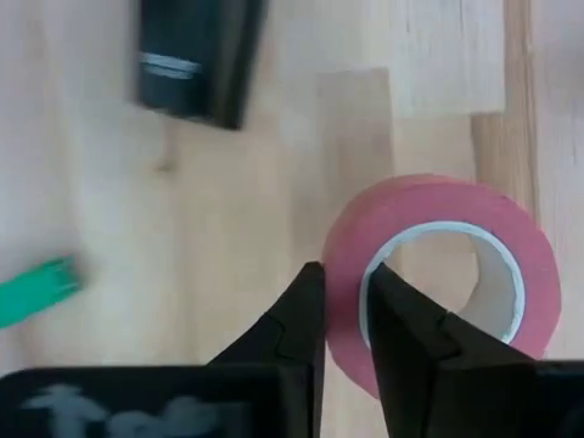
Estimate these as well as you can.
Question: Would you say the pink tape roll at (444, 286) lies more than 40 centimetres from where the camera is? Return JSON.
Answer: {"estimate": false}

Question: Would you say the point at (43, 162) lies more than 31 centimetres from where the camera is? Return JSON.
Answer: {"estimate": false}

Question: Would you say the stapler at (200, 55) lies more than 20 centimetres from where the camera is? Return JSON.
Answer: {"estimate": false}

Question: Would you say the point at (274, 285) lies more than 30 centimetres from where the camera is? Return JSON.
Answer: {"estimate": false}

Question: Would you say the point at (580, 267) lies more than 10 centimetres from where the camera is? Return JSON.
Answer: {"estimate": true}

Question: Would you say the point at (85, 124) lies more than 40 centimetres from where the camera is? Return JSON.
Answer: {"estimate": false}

